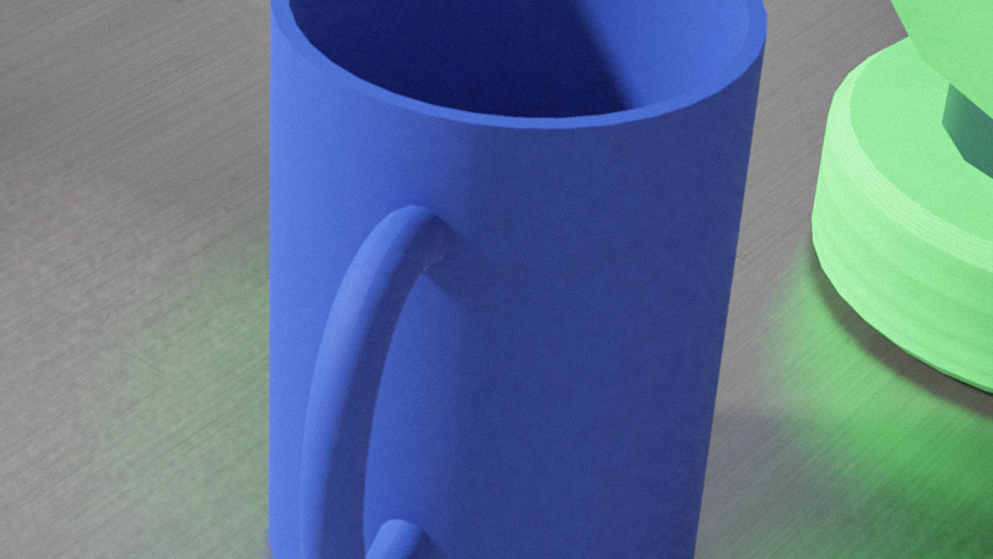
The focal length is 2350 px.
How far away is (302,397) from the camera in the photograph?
0.40m

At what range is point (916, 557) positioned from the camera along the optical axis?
1.464 ft

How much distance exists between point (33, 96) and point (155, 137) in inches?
1.38

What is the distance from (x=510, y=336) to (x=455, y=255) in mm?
17

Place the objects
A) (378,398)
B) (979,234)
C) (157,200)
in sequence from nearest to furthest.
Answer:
(378,398) < (979,234) < (157,200)

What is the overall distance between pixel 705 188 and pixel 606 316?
0.084 feet

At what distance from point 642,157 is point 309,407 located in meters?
0.06

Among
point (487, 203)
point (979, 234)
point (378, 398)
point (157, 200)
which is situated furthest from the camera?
point (157, 200)

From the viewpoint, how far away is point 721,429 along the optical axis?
0.47 meters

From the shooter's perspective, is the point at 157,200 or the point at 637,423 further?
the point at 157,200

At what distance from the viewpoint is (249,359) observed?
1.594 feet

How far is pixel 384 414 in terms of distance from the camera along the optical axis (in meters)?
0.39

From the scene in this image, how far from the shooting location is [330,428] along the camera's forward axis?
34.5 centimetres

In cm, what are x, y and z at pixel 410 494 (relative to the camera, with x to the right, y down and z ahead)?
(-1.4, 3.6, 39.3)

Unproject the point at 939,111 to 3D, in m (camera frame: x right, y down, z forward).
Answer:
(0.097, -0.037, 0.516)

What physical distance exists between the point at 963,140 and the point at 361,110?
0.19 meters

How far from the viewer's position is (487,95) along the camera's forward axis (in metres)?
0.44

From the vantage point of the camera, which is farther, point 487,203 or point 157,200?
point 157,200

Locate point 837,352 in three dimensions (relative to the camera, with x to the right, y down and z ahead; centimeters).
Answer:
(7.2, 1.5, 50.0)

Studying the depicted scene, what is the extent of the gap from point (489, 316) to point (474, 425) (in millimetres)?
22

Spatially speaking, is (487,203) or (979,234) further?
(979,234)

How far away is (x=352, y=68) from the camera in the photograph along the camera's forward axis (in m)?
0.42

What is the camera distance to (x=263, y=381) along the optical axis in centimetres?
48.0
